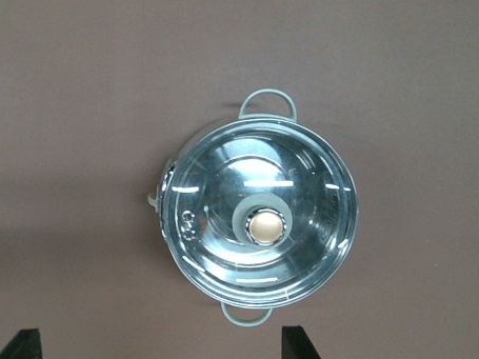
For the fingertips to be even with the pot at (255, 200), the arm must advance 30.8cm.
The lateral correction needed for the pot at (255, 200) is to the right.
